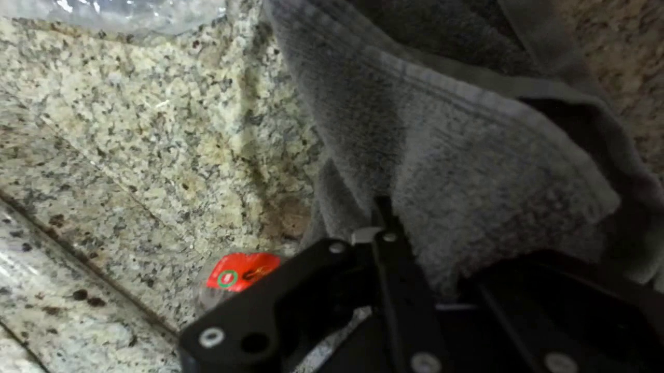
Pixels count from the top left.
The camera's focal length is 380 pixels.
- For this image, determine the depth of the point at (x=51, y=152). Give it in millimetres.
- 331 mm.
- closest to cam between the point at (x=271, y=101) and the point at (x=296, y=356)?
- The point at (x=296, y=356).
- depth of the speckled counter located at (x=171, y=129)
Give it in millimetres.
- 310 mm.
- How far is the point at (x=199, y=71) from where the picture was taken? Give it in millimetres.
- 279 mm.
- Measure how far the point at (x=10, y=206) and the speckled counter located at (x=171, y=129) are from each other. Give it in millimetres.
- 126 mm.
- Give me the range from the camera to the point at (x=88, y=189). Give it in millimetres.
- 333 mm.
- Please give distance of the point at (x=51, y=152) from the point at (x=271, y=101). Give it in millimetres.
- 210 mm.
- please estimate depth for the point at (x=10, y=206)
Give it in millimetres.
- 280 mm.
